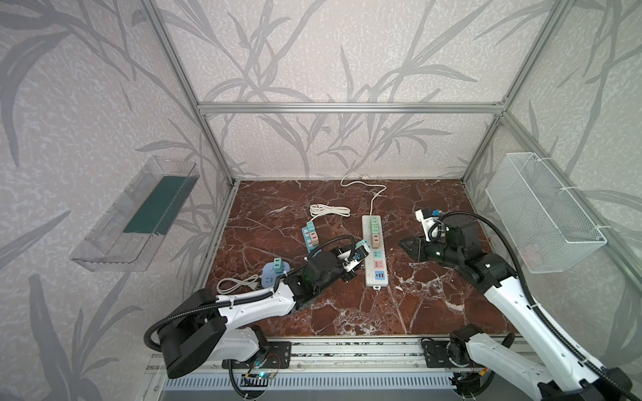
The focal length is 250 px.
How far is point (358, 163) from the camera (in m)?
1.228
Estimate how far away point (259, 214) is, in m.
1.118
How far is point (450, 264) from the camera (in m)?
0.612
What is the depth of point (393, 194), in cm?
119.3
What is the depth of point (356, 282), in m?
0.913
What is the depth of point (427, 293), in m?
0.883
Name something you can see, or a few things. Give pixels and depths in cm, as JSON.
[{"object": "green charger plug", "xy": [373, 223], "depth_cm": 99.8}, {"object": "pink charger plug", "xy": [314, 236], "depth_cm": 95.7}, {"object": "coiled white cable teal strip", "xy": [315, 210], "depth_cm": 109.2}, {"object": "white cable of long strip", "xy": [385, 187], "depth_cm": 118.5}]
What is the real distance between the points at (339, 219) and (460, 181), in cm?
66.5
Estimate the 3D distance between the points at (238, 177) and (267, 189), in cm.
19.6
